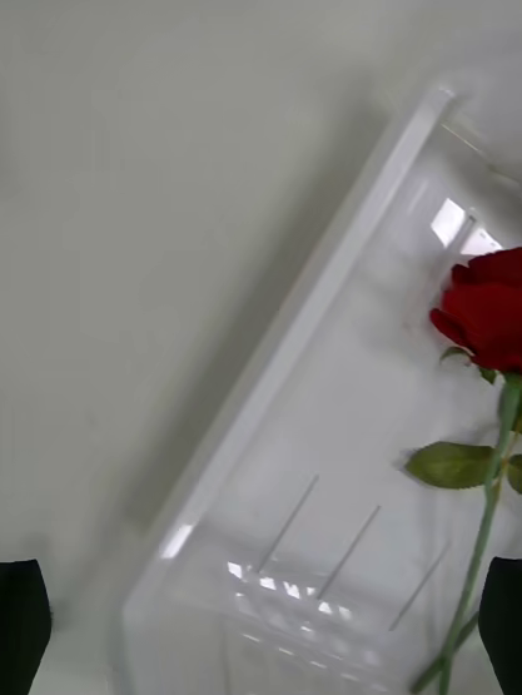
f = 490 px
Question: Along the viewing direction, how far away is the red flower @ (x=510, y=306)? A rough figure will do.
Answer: 24 centimetres

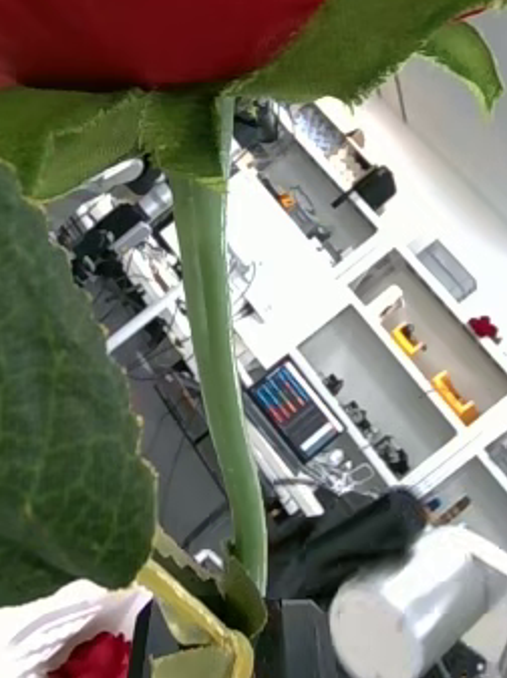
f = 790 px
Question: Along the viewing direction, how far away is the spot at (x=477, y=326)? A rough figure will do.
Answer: 561 centimetres

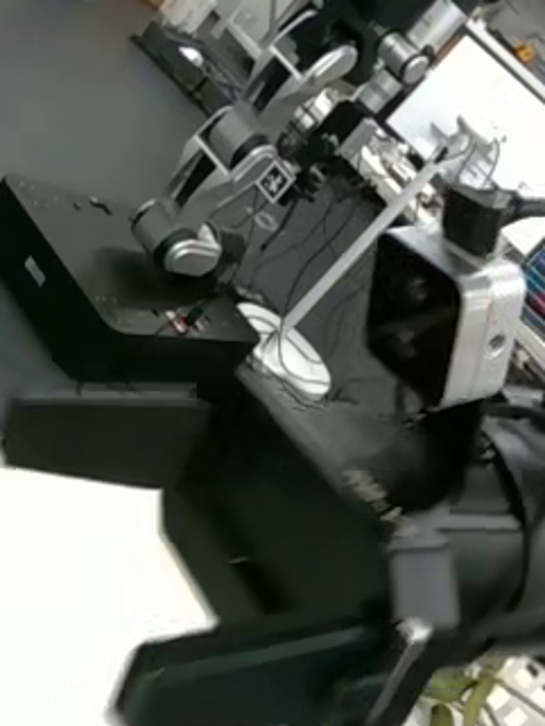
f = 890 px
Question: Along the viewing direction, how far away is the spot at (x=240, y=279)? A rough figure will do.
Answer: 351 centimetres

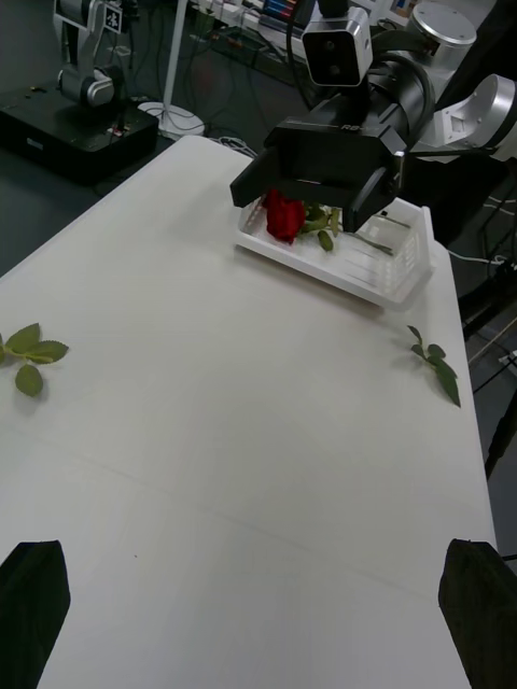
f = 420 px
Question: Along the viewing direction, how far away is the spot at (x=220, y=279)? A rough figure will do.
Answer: 70 centimetres

